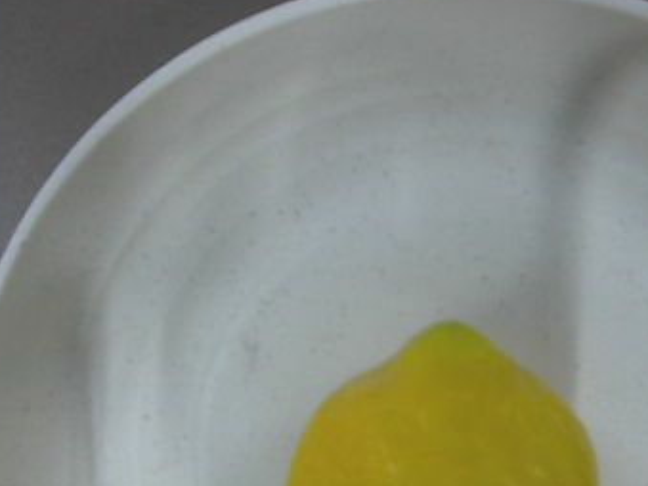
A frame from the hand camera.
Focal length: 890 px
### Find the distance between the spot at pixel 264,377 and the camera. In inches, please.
approximately 7.6 inches

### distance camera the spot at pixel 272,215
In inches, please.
approximately 7.3 inches

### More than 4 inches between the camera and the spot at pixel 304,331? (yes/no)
yes

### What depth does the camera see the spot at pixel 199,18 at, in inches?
approximately 7.4 inches

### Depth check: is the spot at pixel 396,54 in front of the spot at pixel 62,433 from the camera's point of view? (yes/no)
yes

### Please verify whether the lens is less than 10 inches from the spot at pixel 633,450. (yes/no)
yes

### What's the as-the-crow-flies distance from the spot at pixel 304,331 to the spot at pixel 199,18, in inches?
approximately 2.7 inches

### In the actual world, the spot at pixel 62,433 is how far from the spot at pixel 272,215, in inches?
approximately 2.5 inches

